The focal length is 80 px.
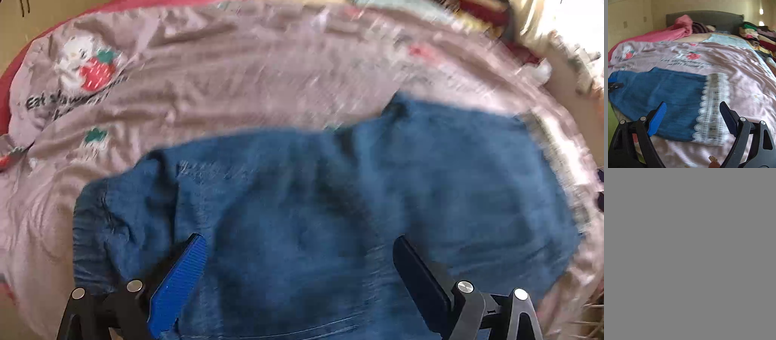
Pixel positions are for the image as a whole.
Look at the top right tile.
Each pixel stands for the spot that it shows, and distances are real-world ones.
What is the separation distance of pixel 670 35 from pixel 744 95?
0.96 m

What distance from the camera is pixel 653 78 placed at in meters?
0.27

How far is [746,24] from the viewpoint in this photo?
989mm

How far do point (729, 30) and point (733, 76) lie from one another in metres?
1.87

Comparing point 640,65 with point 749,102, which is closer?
point 749,102

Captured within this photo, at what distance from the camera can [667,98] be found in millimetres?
203

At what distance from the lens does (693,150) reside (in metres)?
0.12

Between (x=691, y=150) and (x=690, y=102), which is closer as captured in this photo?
(x=691, y=150)

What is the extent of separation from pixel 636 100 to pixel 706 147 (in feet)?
0.75

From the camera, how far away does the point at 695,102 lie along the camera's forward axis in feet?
0.62

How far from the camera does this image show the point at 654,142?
0.13 metres

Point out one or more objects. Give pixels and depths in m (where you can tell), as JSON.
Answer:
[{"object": "pink blanket", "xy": [679, 29], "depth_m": 0.921}, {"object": "pink strawberry-print cover", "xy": [737, 67], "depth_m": 0.295}, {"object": "white lace hem", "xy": [713, 107]}]

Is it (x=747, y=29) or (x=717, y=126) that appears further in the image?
(x=747, y=29)

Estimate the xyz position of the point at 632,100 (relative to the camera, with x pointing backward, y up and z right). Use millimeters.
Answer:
(-199, -55, -193)

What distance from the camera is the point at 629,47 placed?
510mm

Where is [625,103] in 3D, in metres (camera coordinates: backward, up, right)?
(-0.192, -0.068, -0.225)

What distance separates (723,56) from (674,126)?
1.244 feet

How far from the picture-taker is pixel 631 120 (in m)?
0.16
